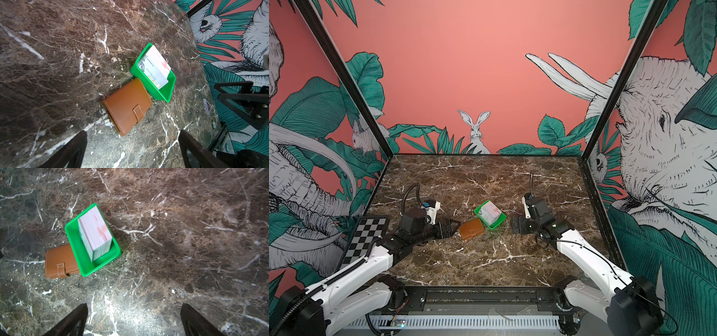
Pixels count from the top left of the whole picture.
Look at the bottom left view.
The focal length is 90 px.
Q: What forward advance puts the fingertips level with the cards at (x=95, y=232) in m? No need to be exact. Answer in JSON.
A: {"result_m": 0.14}
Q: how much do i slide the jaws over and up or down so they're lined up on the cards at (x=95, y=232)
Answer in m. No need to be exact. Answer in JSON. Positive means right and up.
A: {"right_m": -0.08, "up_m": 0.04}
